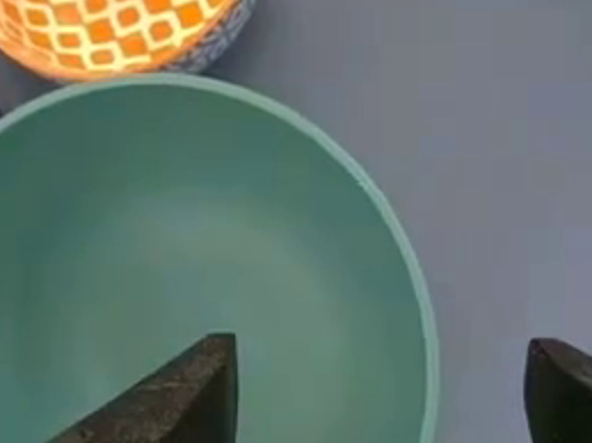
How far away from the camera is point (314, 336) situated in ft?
0.75

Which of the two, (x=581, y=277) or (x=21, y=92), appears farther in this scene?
(x=21, y=92)

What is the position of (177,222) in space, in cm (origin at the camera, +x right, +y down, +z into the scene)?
(-3.8, 0.1, 24.0)

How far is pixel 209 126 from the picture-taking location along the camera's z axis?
0.20 meters

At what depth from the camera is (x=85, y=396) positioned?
24.7cm

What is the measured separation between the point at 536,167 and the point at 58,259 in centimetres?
19.1

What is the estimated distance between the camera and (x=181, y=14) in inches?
12.87

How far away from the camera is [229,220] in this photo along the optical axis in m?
0.24

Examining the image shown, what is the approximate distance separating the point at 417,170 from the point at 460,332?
7.0cm

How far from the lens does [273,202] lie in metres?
0.22

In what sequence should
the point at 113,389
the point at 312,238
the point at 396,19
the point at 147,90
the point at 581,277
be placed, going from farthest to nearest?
the point at 396,19 → the point at 581,277 → the point at 113,389 → the point at 312,238 → the point at 147,90

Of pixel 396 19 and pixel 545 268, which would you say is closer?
pixel 545 268

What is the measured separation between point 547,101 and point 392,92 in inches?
2.57

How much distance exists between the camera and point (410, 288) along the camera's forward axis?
177 millimetres

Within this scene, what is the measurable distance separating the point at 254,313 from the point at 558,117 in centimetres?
15.8

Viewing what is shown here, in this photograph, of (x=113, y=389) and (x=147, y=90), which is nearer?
(x=147, y=90)

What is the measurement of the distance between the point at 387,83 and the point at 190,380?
0.25m

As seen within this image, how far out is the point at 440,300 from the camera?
29.5 cm

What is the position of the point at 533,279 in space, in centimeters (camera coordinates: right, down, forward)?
(9.6, 2.4, 29.2)

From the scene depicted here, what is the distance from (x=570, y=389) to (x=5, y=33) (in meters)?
0.27

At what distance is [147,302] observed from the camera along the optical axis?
0.25 metres

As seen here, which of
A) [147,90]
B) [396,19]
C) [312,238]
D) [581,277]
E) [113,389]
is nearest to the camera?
[147,90]

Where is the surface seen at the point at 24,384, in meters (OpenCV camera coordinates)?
(-0.087, 0.053, 0.236)
